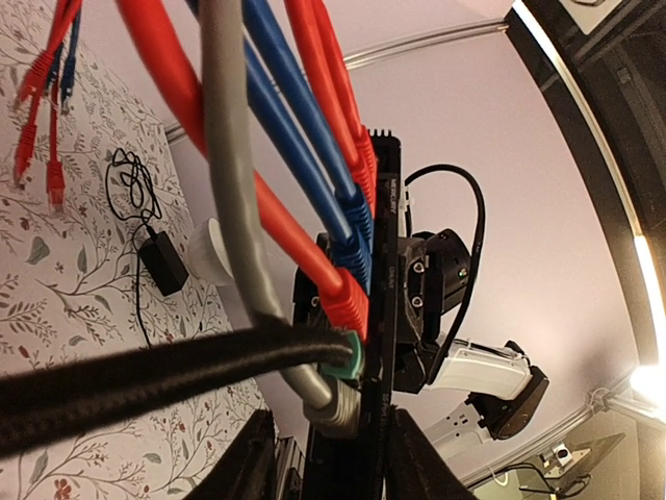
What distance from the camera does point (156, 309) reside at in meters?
0.392

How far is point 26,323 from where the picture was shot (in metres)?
0.181

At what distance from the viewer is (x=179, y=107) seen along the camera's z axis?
1.96 inches

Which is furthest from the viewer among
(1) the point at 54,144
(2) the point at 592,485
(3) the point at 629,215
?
(3) the point at 629,215

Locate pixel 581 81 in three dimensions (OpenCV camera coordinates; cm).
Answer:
(152.6, -98.9, 162.1)

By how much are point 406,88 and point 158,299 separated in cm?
70.3

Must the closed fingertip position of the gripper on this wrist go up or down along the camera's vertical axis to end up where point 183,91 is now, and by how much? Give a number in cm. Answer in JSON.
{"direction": "up", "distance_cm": 7.6}

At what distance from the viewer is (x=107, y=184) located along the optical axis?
1.230 ft

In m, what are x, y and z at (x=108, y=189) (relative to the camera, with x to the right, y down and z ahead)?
(-0.271, -0.069, 0.374)

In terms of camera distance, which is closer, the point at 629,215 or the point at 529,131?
the point at 529,131

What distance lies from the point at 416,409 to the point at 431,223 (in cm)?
41.6

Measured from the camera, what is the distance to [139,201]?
457 millimetres

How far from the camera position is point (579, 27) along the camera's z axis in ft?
4.829

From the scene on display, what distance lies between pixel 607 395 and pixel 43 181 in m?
1.118

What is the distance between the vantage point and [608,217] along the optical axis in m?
1.908

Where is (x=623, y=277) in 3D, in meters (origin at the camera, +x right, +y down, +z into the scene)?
(2.056, 0.228, 1.882)

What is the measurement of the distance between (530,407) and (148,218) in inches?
23.93

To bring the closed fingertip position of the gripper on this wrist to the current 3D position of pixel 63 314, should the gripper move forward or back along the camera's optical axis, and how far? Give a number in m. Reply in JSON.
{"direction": "forward", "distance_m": 0.134}

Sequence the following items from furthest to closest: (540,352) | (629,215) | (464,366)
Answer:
(629,215) → (540,352) → (464,366)

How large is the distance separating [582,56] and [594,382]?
1.964 meters

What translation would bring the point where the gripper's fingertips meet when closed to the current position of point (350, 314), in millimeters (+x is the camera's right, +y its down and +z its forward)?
(5, -32, 6)

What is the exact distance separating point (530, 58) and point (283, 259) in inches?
97.34

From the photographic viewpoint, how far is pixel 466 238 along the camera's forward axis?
0.750 m

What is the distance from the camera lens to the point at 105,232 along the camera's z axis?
33.9 centimetres

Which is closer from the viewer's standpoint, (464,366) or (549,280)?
(464,366)

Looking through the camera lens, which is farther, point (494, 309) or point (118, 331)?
point (494, 309)

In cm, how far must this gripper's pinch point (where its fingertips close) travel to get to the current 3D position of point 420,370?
26.3
